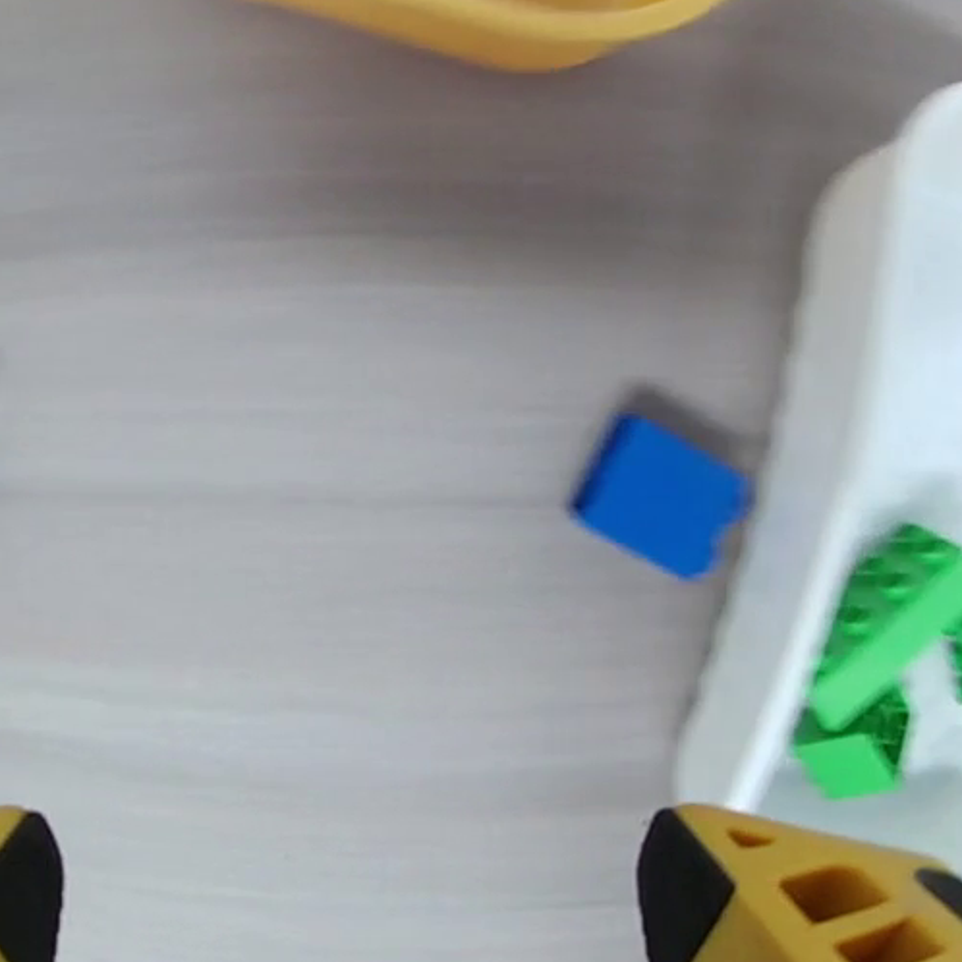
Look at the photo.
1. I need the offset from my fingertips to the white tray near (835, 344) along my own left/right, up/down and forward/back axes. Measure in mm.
112 right; 31 up; 107 forward
